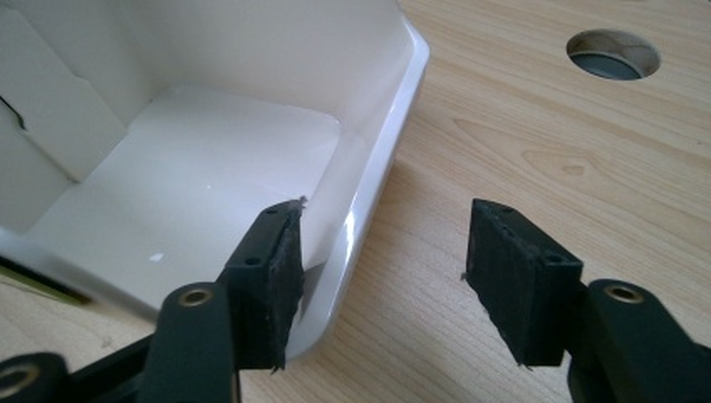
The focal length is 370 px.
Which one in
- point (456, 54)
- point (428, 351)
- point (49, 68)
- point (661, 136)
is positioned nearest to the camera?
point (428, 351)

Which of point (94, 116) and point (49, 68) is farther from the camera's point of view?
point (94, 116)

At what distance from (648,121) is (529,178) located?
7.6 centimetres

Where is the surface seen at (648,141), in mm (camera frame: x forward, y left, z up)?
(178, -145, 29)

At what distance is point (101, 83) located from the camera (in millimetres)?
180

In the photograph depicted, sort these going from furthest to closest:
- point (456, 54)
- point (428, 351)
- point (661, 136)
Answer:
point (456, 54), point (661, 136), point (428, 351)

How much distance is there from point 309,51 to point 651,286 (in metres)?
0.18

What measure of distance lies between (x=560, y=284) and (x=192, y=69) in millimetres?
213

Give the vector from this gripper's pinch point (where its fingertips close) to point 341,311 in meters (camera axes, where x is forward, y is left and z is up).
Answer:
(0.031, 0.014, -0.037)

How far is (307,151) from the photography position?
18.9 centimetres

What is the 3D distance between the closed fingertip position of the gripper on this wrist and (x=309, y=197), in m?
0.07

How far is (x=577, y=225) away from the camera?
15.6 centimetres

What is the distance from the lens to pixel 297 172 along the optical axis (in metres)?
0.18

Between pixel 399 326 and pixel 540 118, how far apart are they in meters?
0.13

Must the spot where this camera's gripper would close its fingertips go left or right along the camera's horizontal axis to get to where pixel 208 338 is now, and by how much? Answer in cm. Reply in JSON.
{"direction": "left", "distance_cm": 3.1}

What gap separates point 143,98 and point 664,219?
0.873 ft

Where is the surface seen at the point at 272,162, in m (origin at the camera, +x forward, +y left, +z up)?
(0.186, 0.042, 0.020)

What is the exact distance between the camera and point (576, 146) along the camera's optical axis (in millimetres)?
180

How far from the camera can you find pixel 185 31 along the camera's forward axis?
19.0 centimetres

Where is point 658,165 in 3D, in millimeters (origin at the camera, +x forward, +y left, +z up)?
(171, -143, 17)

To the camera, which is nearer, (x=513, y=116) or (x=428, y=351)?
(x=428, y=351)

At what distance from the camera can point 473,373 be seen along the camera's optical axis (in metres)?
0.13

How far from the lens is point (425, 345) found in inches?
5.28

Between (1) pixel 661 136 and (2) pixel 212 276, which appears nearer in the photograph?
(2) pixel 212 276

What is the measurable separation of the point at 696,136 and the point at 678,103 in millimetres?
24

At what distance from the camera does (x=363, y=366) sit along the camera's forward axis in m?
0.13

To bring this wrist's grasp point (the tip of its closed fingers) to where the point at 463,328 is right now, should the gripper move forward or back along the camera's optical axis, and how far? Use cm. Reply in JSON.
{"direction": "forward", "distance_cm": 2.4}
